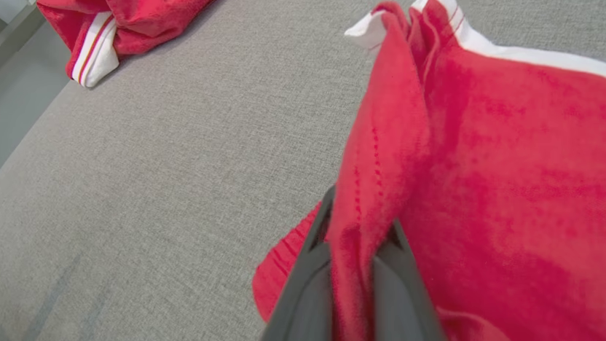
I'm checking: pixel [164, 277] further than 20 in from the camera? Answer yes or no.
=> no
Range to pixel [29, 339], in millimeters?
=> approx. 245 mm
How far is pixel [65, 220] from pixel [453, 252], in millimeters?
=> approx. 274 mm
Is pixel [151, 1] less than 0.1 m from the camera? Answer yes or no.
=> no
